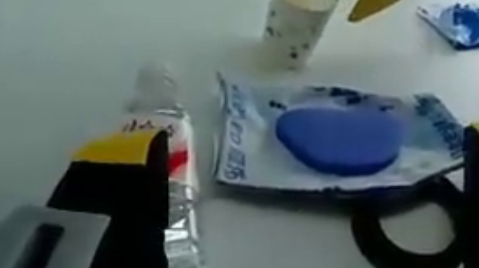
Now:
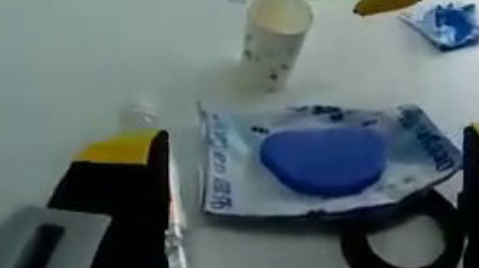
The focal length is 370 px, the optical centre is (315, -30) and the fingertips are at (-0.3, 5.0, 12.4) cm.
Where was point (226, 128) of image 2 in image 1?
[245, 100]
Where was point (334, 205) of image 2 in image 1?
[349, 184]
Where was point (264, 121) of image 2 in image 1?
[282, 97]
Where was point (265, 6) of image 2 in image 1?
out of view
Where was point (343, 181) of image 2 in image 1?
[357, 162]
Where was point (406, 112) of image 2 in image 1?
[422, 101]
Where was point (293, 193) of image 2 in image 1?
[308, 169]
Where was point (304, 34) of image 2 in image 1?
[329, 14]
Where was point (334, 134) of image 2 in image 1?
[350, 116]
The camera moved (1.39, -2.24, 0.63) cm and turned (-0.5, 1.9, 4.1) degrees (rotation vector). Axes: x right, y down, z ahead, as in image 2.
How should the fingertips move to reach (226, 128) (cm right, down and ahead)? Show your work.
Match in image 1: (245, 100)
Lens distortion: too large to triangulate
Depth: about 28.0 cm
Right of the camera: about -7.4 cm
Down from the camera: about 13.1 cm
Offset = (right, down, depth) - fingertips = (-7.4, 13.1, 28.0) - (-0.3, 5.0, 12.4) = (-7.1, 8.1, 15.6) cm
If I closed now, would that point be between the fingertips? no
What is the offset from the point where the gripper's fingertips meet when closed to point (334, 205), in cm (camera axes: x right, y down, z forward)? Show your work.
Match in image 1: (349, 184)
Lens distortion: too large to triangulate
Depth: about 22.8 cm
Right of the camera: about 1.3 cm
Down from the camera: about 17.1 cm
Offset = (right, down, depth) - fingertips = (1.3, 17.1, 22.8) - (-0.3, 5.0, 12.4) = (1.6, 12.1, 10.4) cm
If I closed now, would that point be between the fingertips? no
